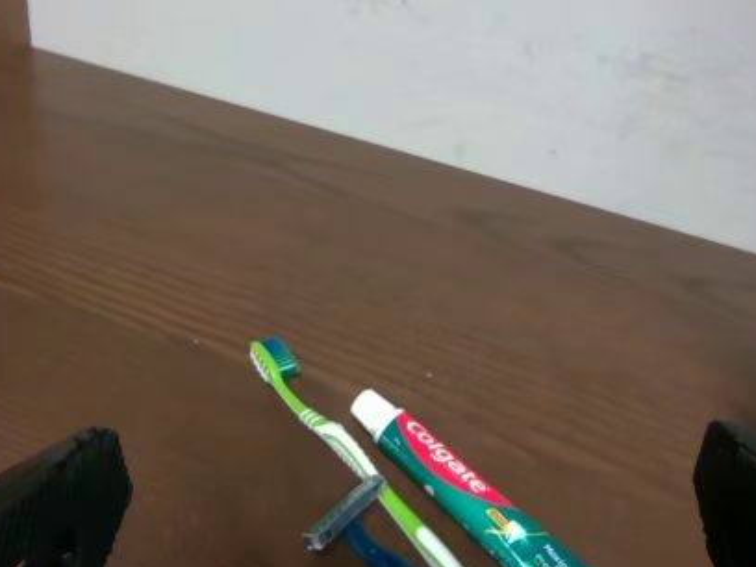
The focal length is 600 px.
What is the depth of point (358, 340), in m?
0.372
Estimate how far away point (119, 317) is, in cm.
34.7
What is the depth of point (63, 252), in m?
0.386
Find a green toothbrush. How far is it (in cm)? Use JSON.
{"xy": [275, 362], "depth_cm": 32.7}
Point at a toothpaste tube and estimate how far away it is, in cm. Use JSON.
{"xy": [456, 488], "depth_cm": 27.2}
